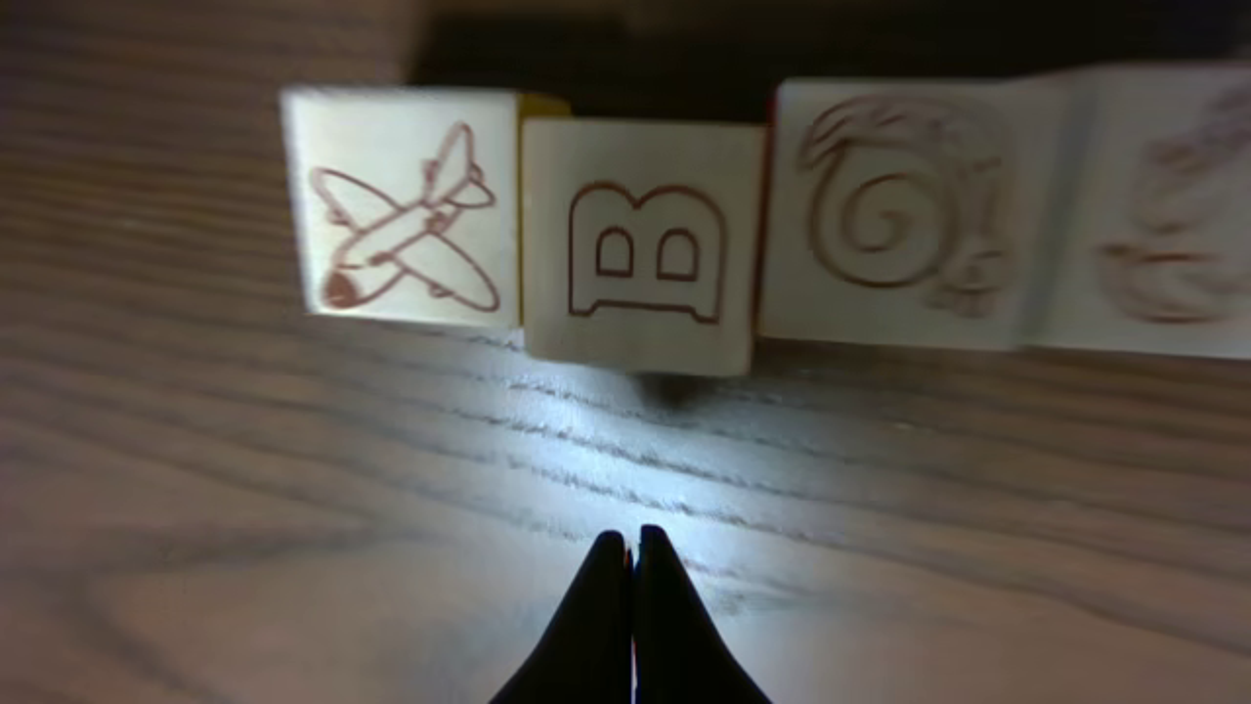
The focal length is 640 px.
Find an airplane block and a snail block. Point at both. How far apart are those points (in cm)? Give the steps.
Airplane block: at (401, 153), depth ≈ 7.7 cm
Snail block: at (913, 163), depth ≈ 6.8 cm
Difference across the image ≈ 5.9 cm
Depth difference = 7.7 - 6.8 = 0.9 cm
Total distance = √(difference across the image² + depth difference²) = √(5.9² + 0.9²) = 6.0 cm
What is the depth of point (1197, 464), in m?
0.103
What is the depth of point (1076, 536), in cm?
11.0
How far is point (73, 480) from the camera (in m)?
0.144
